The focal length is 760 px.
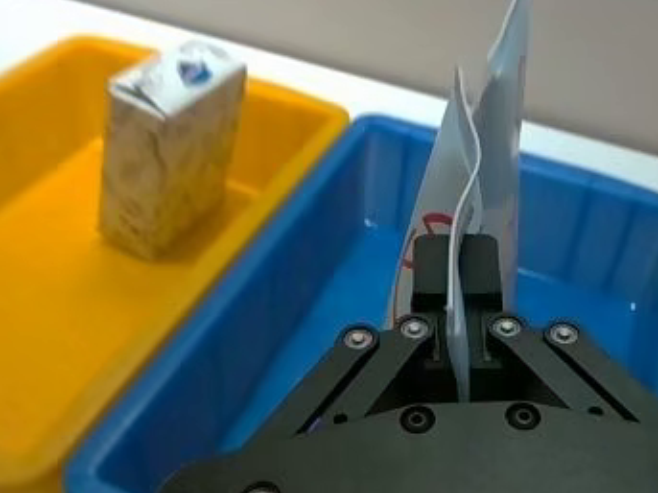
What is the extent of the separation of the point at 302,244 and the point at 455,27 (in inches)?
9.89

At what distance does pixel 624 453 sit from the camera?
0.11 m

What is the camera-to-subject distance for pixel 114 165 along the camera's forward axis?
361mm

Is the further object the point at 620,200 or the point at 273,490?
the point at 620,200

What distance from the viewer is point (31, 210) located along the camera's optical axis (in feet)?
1.38

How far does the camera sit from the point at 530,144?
0.51 metres

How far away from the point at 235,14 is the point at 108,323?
308mm

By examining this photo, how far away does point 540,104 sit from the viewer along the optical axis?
527mm

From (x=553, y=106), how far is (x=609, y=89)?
4.3 centimetres

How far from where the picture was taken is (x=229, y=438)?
0.32m

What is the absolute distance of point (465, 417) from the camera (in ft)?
0.40

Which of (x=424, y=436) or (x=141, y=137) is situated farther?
(x=141, y=137)

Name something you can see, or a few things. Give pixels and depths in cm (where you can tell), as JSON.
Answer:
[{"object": "pale tube", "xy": [492, 154]}, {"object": "blue bin", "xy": [601, 233], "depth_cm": 36.8}]

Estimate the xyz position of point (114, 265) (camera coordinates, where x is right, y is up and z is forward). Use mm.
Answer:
(-106, -8, 397)

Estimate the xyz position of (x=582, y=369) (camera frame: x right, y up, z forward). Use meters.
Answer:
(0.048, -0.023, 0.141)

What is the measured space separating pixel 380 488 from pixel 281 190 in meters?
0.24

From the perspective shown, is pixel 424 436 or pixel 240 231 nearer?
pixel 424 436

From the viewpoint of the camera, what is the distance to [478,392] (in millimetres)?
151
